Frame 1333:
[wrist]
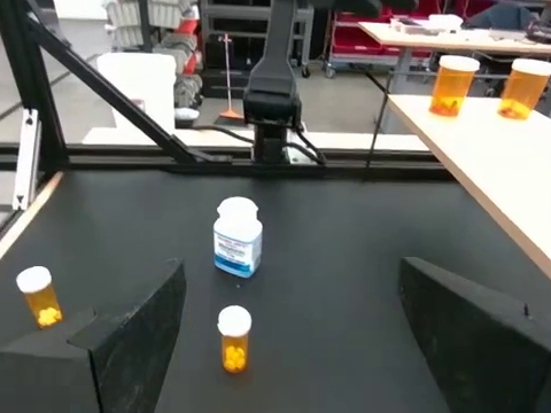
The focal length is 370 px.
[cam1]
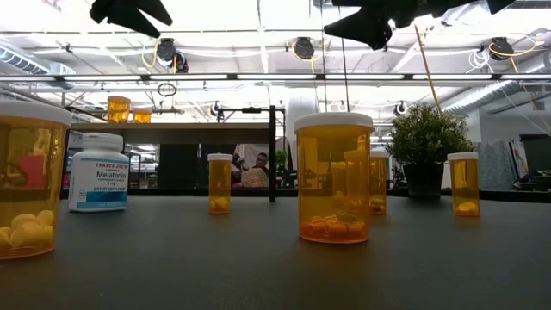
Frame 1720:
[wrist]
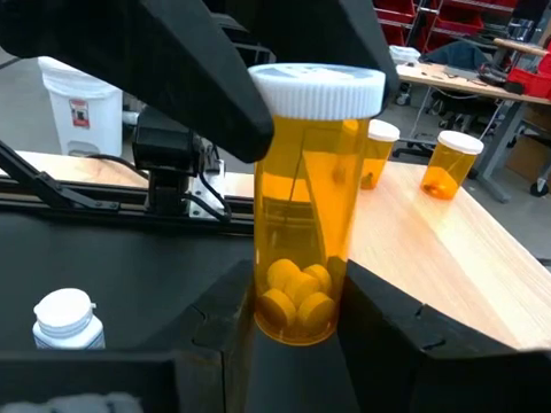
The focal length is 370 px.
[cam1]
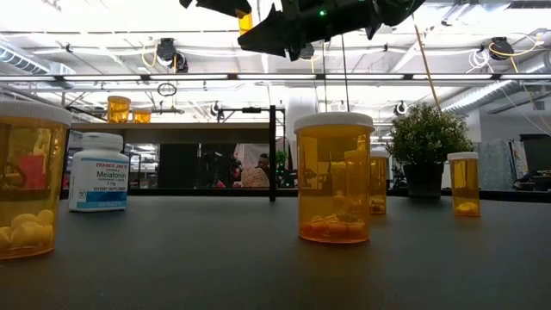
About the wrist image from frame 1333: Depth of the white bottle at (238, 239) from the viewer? 40.2 cm
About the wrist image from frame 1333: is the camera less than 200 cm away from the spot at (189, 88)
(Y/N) N
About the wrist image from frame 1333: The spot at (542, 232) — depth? 29.1 cm
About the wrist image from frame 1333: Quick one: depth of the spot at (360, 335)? 37.9 cm
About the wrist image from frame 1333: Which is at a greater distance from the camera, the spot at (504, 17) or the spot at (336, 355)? The spot at (504, 17)
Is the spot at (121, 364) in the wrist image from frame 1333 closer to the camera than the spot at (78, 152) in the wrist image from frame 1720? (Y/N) Y
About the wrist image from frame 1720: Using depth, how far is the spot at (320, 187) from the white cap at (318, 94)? 1.9 cm
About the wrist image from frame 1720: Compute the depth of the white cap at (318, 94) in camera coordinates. 6.4 cm
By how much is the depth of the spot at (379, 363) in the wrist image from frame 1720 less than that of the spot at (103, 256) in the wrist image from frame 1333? 36.9 cm
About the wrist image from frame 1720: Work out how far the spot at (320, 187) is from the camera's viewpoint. 7.5 cm
